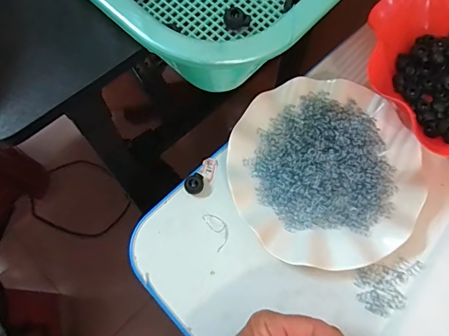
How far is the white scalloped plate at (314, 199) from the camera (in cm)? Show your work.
Endpoints: (226, 174), (423, 174)
True size ~ 18.5 cm
Size in pixels = 423 - 226 = 197 px
Focal length ~ 400 px
Depth = focal length * true size / size in pixels = 400 * 18.5 / 197 = 37.6 cm
